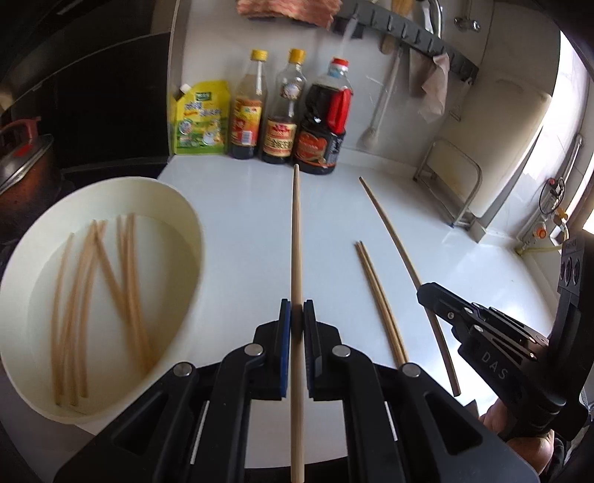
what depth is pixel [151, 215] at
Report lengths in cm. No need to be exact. 26 cm, roughly.
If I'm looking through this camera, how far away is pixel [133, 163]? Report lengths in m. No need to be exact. About 0.39 m from the camera.
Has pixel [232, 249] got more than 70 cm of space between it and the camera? No
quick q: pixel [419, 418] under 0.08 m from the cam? Yes
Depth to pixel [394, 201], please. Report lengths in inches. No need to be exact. I'd estimate 19 in.
